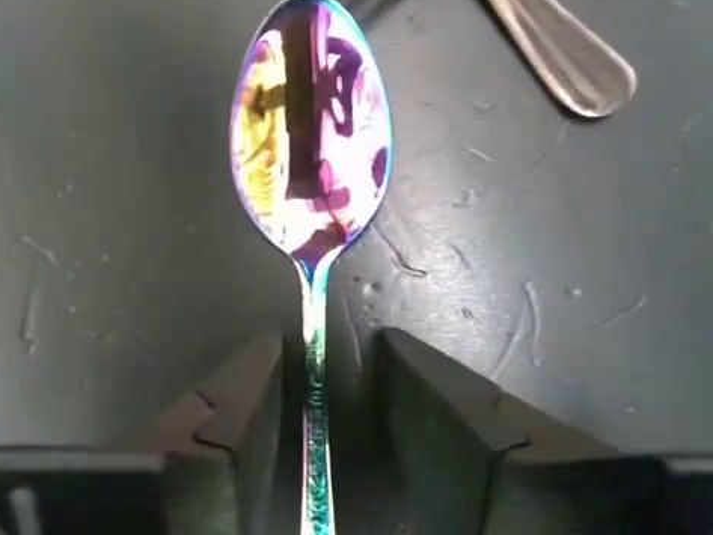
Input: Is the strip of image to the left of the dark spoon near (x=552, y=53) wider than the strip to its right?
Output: yes
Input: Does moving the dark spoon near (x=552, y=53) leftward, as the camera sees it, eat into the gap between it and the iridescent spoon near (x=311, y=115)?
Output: yes
